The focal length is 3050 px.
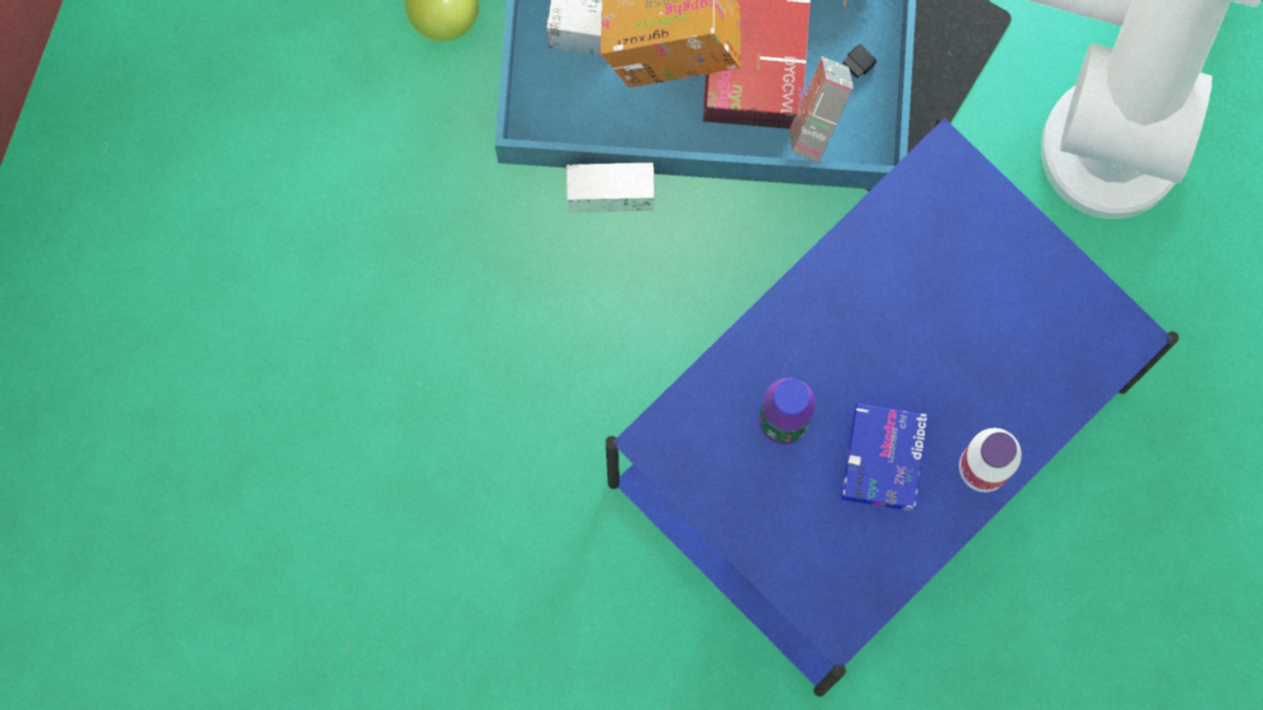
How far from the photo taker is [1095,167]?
116.95 inches

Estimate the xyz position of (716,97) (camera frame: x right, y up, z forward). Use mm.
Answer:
(83, 252, 2978)

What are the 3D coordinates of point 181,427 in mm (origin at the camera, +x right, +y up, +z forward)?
(-442, -71, 2993)

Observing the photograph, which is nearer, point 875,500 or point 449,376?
point 875,500

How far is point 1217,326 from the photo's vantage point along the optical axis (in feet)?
9.88

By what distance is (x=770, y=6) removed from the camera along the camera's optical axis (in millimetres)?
2996

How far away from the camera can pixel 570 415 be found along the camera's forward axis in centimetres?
299.5

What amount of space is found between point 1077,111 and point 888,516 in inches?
17.44

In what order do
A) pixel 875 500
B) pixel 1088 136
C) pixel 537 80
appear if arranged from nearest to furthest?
pixel 875 500, pixel 1088 136, pixel 537 80

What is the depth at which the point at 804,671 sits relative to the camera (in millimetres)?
2944

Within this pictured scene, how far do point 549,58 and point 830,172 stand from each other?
0.31m

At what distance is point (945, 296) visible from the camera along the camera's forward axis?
2727 mm

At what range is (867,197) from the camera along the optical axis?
2.74 meters

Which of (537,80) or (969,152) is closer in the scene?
(969,152)

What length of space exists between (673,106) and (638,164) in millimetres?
98

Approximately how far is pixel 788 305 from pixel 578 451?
0.35 metres

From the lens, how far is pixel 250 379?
300.2 centimetres
